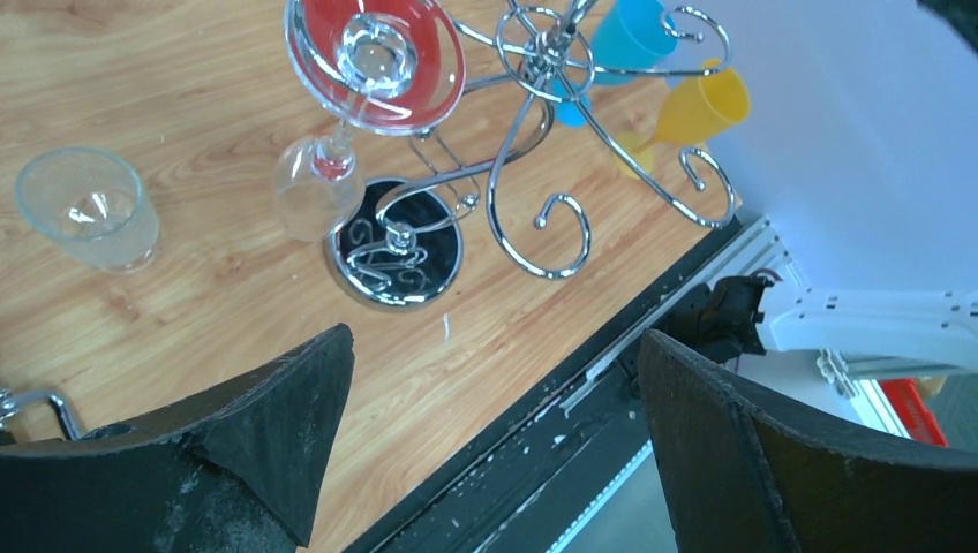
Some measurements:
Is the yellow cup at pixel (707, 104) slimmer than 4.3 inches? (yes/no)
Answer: Yes.
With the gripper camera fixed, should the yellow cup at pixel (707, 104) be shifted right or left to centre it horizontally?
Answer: Left.
